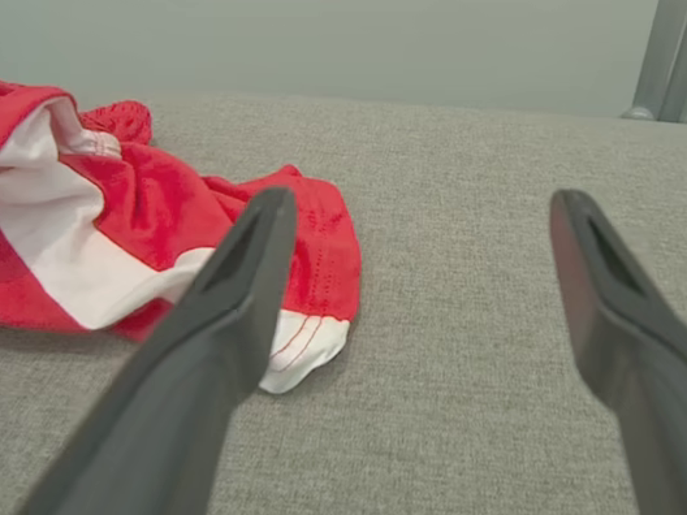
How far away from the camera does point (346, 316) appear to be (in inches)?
9.44

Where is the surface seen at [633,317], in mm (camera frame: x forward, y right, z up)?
(79, 36, -8)

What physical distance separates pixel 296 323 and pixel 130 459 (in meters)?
0.16

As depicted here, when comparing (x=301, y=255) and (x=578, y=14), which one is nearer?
(x=301, y=255)

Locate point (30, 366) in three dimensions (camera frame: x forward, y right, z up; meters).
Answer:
(0.241, -0.111, -0.038)

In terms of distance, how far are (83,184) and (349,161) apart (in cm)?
13.3

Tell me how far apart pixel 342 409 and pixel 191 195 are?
10.6 cm

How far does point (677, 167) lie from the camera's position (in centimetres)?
33.4

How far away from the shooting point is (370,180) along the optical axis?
0.32 meters

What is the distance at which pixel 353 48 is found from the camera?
26.79 inches

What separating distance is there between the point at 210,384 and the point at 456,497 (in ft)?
0.47

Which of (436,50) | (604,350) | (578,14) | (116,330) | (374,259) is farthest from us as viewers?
(436,50)

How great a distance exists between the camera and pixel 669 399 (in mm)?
70

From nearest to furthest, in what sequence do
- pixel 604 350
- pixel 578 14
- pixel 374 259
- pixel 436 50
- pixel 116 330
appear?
1. pixel 604 350
2. pixel 116 330
3. pixel 374 259
4. pixel 578 14
5. pixel 436 50

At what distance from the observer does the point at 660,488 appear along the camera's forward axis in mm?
68

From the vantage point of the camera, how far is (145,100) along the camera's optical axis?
1.382ft

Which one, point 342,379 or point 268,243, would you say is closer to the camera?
point 268,243

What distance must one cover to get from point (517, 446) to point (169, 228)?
0.509 feet

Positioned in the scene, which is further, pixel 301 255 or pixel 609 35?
pixel 609 35

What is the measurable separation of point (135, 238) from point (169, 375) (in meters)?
0.20

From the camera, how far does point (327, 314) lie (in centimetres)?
24.0

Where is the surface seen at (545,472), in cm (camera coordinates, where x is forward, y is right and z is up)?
(20.0, 6.2, -6.6)

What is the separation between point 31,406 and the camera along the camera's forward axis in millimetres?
228
